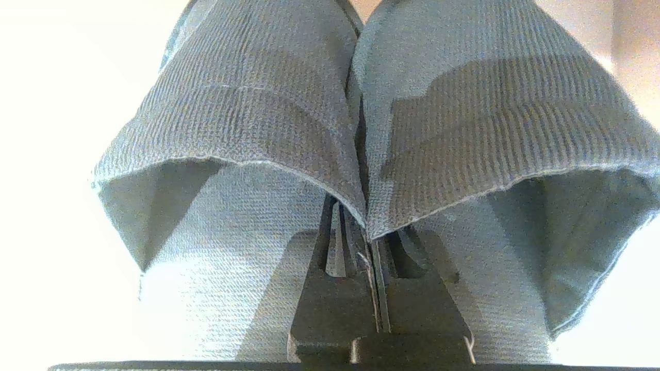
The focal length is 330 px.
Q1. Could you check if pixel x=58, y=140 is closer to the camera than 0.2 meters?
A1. no

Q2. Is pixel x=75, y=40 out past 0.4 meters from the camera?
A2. no

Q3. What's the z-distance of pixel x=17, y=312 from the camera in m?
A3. 0.362 meters

